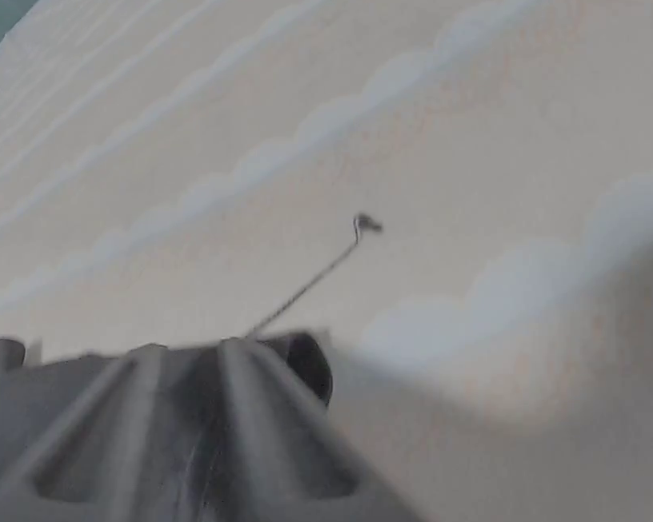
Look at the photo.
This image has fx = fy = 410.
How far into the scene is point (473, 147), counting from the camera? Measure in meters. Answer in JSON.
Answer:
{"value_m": 0.112}
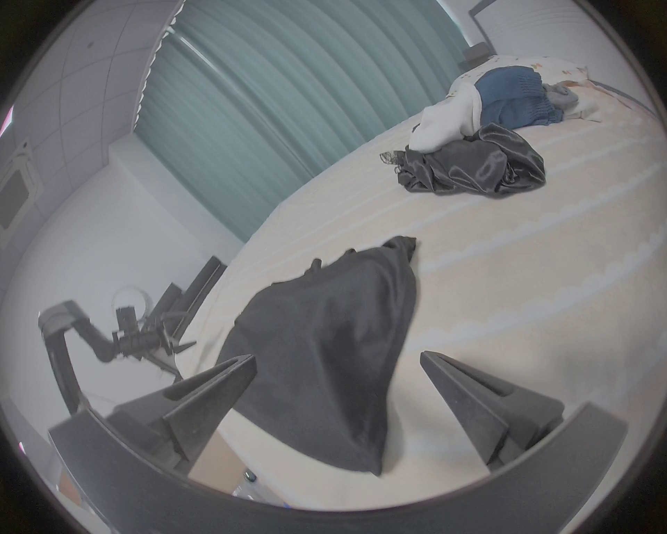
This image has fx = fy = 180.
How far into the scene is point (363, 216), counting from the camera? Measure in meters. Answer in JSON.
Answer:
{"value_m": 0.341}
